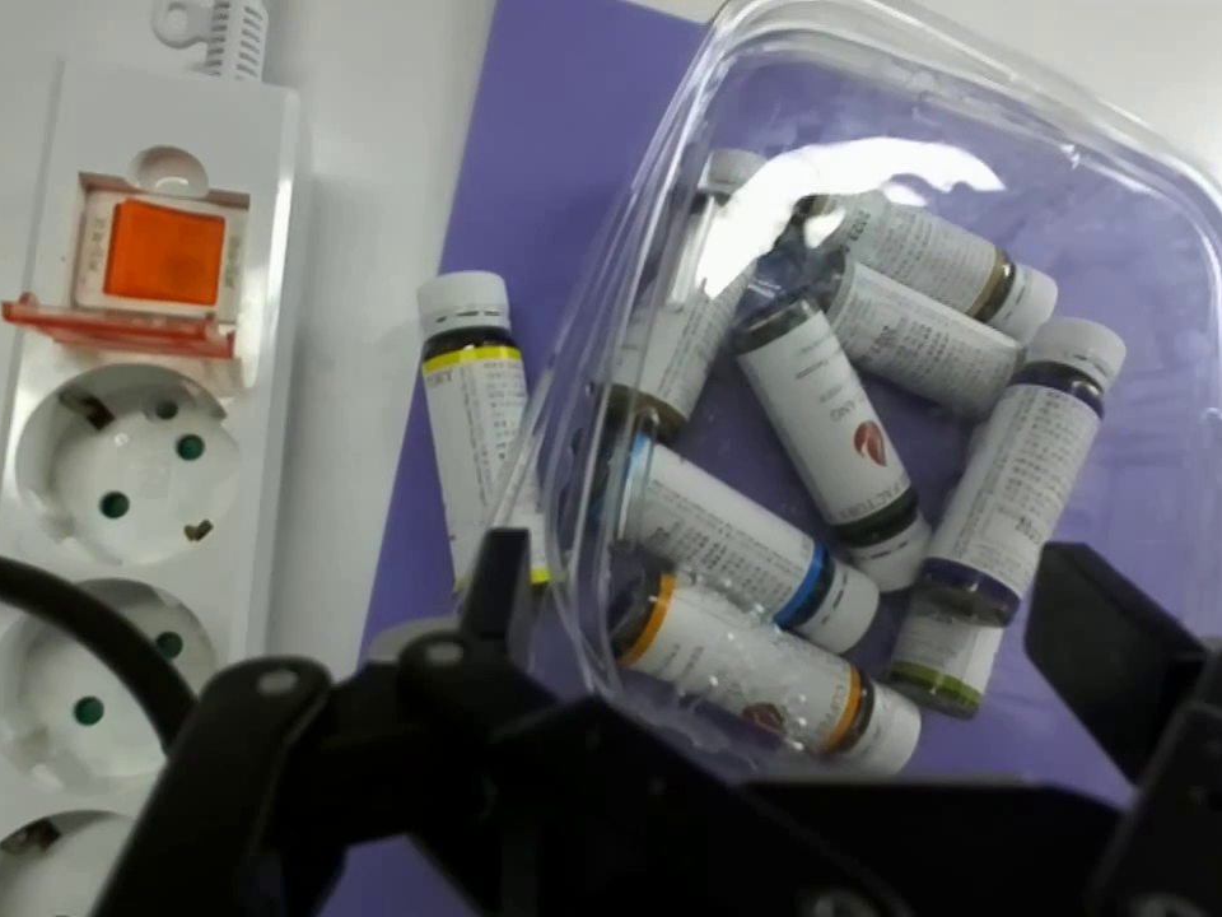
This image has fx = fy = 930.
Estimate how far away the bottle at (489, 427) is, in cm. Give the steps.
Real size: about 2.1 cm
Endpoints: (431, 437), (522, 422)
Size in the image = sqrt((522 - 431)^2 + (437 - 422)^2) = 92 px
Depth = focal length * real size / size in the image = 930 * 2.1 / 92 = 21.2 cm
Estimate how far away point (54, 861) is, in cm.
18.1
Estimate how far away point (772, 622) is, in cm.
22.7
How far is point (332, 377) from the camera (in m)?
0.233
